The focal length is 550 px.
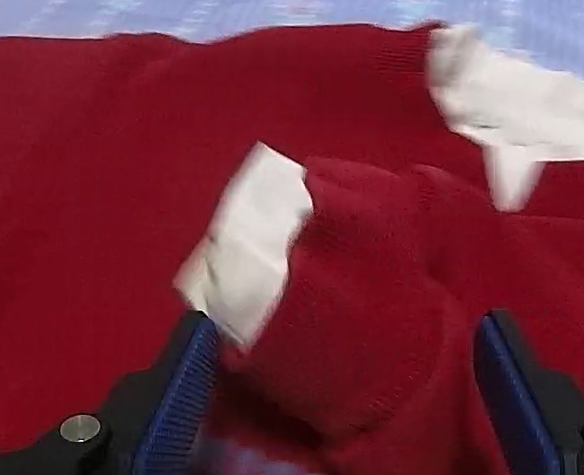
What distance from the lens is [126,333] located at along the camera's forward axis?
0.172 metres

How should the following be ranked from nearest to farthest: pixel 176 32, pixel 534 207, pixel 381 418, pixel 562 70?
1. pixel 381 418
2. pixel 534 207
3. pixel 562 70
4. pixel 176 32

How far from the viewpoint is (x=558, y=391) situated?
8.4 cm

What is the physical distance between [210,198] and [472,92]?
0.383 feet

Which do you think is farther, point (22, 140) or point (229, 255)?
point (22, 140)

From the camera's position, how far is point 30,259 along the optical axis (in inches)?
7.19

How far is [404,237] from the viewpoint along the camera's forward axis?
145 mm

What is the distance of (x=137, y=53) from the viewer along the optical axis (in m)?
0.234

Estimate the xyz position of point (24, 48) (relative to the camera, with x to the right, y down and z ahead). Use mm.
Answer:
(-136, -90, 242)

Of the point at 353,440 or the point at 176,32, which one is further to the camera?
the point at 176,32

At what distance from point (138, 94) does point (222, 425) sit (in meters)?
0.136

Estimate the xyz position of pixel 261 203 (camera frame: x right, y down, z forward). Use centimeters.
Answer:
(-0.8, -0.9, 14.7)

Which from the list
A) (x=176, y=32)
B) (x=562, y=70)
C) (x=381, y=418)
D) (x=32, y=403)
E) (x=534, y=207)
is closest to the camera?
(x=381, y=418)

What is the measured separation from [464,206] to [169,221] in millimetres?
100

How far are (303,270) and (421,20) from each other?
177mm

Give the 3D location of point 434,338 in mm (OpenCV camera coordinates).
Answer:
(35, 26, 135)

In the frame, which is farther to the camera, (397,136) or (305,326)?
(397,136)

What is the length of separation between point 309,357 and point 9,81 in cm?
19.6

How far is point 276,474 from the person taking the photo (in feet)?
0.510

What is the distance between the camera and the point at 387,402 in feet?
0.435

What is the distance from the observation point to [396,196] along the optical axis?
0.503ft

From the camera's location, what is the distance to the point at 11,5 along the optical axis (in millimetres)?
286
